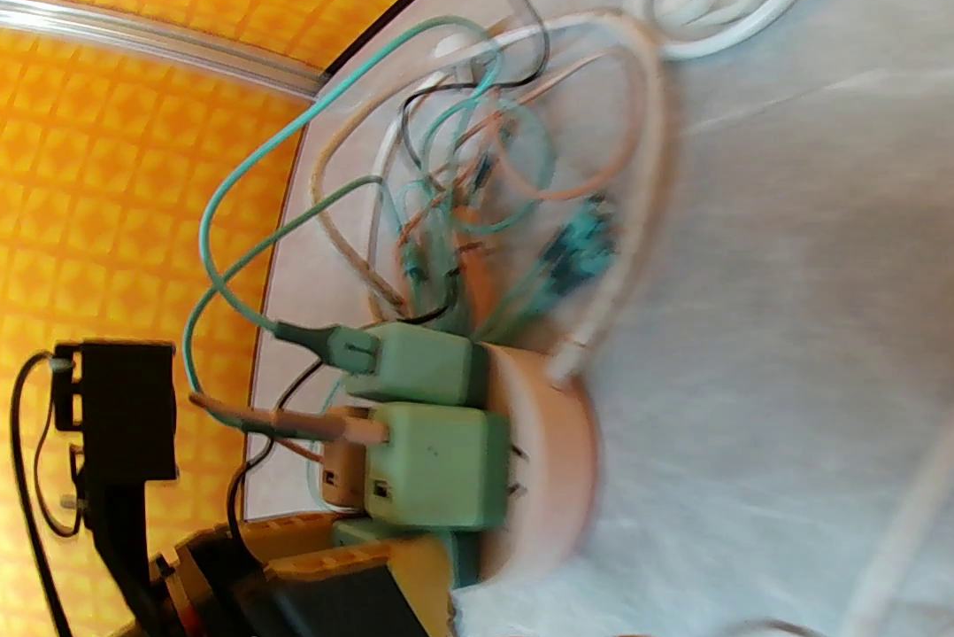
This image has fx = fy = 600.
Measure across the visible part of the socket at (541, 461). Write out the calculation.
Actual span: about 8.1 cm
Edges: (538, 573), (545, 358)
Span in the image = sqrt((545 - 538)^2 + (573 - 358)^2) = 215 px
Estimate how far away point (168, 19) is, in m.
0.512
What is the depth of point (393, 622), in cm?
15.8
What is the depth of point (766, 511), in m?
0.165
